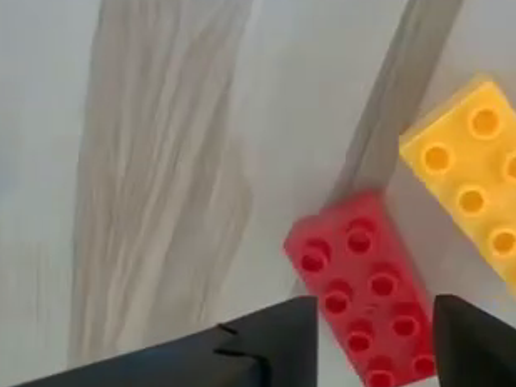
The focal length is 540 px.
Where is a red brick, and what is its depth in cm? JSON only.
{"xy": [361, 297], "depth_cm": 17.5}
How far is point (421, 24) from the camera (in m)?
0.17
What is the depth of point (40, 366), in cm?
24.8
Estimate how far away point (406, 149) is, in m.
0.17
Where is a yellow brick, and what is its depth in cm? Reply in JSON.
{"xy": [506, 189], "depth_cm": 16.2}
